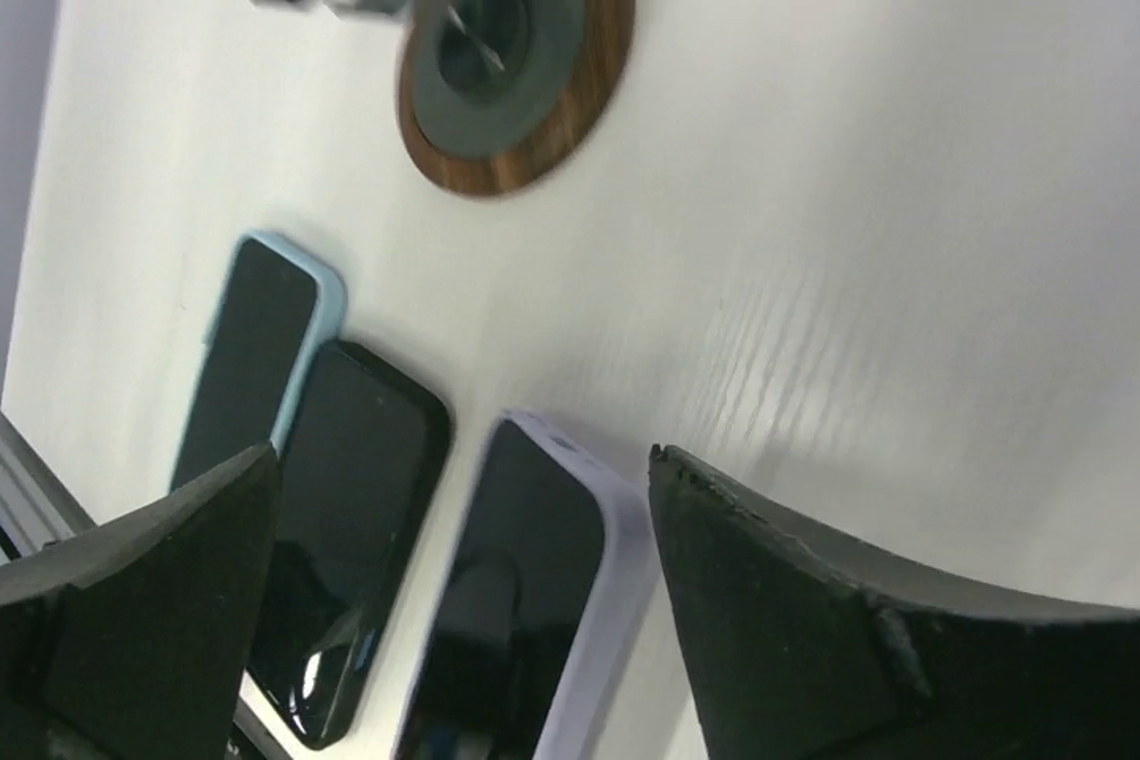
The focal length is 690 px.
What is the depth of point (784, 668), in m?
0.086
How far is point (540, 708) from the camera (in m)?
0.191
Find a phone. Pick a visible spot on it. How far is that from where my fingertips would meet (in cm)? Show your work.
Where the fingertips would meet: at (462, 459), depth ≈ 15.0 cm
Phone: at (554, 570), depth ≈ 18.8 cm
Ahead = object depth - fingertip depth = 18.8 - 15.0 = 3.8 cm
Right of the fingertips ≈ 2.5 cm
Down from the fingertips ≈ 3.5 cm
Straight-line distance = √(ahead² + right² + down²) = √(3.8² + 2.5² + 3.5²) = 5.7 cm
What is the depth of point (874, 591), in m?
0.071
